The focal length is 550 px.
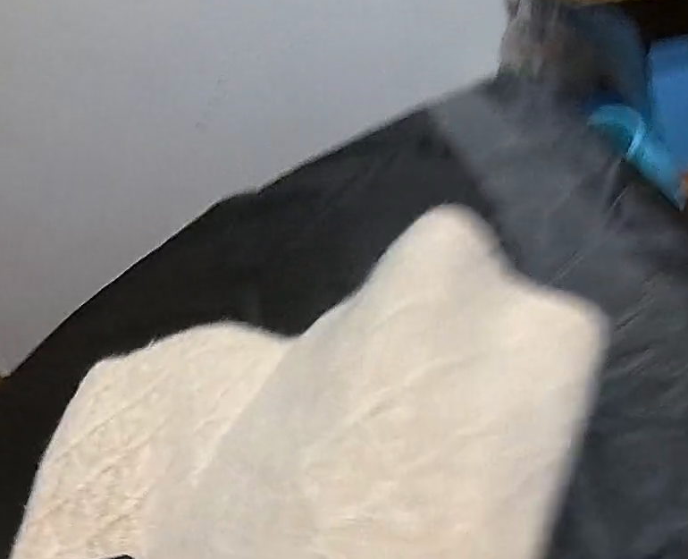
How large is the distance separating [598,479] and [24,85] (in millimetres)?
1677

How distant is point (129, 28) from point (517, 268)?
1449 mm

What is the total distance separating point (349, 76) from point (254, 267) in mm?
1265

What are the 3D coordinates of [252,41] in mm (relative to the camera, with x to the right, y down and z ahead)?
(-262, -666, 1407)

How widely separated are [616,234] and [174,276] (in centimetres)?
33.3

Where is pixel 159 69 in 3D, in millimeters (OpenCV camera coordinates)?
(-511, -608, 1399)

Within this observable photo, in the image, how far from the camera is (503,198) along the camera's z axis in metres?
0.299

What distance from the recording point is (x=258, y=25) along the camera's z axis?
1.383m

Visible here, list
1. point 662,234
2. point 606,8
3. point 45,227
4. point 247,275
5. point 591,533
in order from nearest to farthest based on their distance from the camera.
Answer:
point 591,533 < point 662,234 < point 247,275 < point 606,8 < point 45,227

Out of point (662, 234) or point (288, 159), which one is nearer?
point (662, 234)

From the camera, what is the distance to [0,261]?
62.35 inches

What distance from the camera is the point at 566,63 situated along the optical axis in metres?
1.338

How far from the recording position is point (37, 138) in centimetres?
141.8

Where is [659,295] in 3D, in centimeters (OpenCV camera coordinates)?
(12.7, 0.0, 19.9)

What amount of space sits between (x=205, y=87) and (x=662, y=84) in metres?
1.155

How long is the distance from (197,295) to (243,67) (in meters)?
1.226

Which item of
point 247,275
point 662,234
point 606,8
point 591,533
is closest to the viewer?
point 591,533

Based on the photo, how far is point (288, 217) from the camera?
0.409 m

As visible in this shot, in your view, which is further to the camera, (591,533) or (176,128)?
(176,128)

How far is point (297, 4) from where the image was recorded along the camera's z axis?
136.8 cm

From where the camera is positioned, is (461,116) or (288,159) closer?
(461,116)

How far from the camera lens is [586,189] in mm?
272

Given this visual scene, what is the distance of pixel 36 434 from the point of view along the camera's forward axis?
15.36 inches
